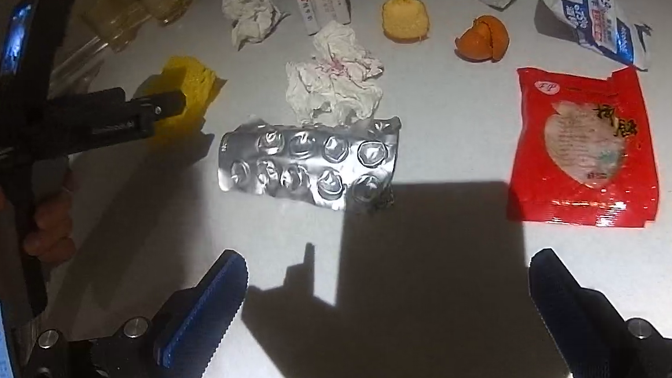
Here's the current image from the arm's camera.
The blister pack at (310,162) is offset from the red packet at (585,145), in the camera's directions, by 163 millimetres to the left, 10 millimetres down and 19 millimetres forward.
The horizontal direction the blue-white wrapper must move in the image to reach the blister pack is left.
The answer for where the blue-white wrapper is vertically in the image relative to the blister pack is up.
